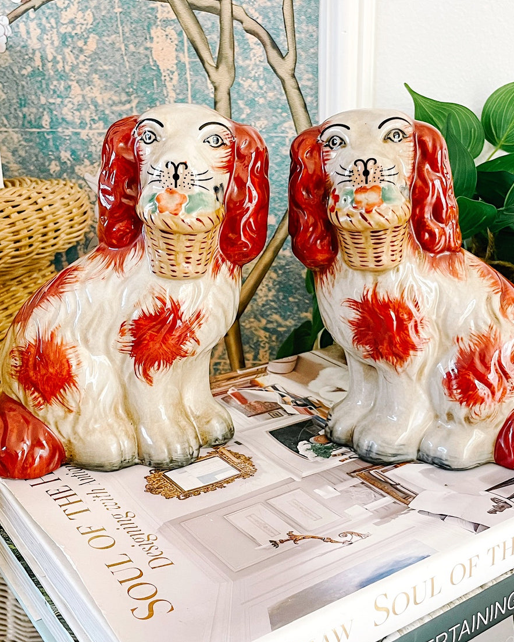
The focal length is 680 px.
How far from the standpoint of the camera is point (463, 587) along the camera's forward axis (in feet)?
1.58

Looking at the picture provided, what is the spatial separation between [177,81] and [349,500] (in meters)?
0.56

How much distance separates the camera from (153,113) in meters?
0.51

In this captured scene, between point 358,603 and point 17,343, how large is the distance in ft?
1.11

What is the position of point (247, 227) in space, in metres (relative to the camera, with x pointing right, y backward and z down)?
(-0.01, -0.56, -0.08)

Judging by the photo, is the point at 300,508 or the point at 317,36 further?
the point at 317,36

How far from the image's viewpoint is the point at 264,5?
33.0 inches

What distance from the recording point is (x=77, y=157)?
840 mm

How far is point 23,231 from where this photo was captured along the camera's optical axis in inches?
27.1

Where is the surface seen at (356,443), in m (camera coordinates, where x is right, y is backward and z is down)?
(0.09, -0.61, 0.11)

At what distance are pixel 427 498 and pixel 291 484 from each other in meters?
0.11

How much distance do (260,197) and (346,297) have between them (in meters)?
0.11

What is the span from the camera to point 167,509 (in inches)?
21.2

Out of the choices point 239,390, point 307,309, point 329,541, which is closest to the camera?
point 329,541

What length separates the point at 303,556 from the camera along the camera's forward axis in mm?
476

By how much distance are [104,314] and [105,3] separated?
0.44 metres

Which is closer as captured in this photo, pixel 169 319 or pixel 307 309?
pixel 169 319

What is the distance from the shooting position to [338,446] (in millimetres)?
636

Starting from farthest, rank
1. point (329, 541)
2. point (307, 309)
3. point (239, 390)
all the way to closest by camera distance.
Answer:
point (307, 309) → point (239, 390) → point (329, 541)

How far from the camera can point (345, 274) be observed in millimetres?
561

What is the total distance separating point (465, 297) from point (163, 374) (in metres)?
0.26

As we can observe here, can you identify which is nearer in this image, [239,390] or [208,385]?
[208,385]

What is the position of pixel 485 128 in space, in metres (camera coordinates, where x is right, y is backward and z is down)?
(0.26, -0.77, -0.22)
